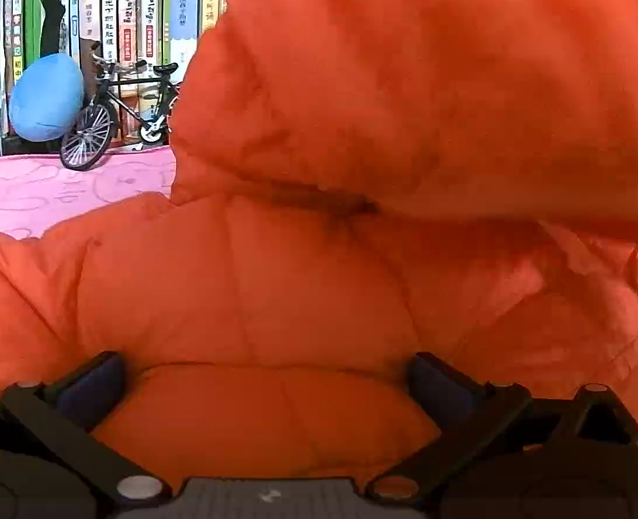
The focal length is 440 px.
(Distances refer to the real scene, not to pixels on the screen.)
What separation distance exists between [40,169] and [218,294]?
280 mm

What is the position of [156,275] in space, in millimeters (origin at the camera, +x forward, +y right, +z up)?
(141, -55, -6)

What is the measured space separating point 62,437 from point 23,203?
0.909ft

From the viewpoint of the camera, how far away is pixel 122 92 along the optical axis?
357mm

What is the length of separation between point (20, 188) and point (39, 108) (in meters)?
0.07

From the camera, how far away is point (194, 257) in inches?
5.77

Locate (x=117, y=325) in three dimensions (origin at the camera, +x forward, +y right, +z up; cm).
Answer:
(13.4, -6.7, -2.2)

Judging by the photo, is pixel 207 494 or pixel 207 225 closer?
pixel 207 494

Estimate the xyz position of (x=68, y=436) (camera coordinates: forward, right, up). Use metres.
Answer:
(0.067, -0.046, -0.033)

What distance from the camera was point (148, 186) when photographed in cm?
31.1

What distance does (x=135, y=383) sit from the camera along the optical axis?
0.13 meters

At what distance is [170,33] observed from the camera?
0.36 metres

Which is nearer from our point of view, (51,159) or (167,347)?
(167,347)

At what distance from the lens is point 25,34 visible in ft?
0.91

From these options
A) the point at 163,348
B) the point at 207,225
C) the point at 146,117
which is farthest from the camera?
the point at 146,117

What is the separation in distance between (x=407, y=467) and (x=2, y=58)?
411 millimetres

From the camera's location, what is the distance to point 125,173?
324mm

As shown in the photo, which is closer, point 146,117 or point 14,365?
point 14,365

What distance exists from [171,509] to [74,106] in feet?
1.14

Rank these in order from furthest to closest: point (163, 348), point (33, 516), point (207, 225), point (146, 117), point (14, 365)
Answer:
point (146, 117) > point (207, 225) > point (163, 348) > point (14, 365) > point (33, 516)

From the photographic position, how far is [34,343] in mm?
117

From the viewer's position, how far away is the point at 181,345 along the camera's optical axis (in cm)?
13.4

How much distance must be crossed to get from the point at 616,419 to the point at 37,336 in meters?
0.16
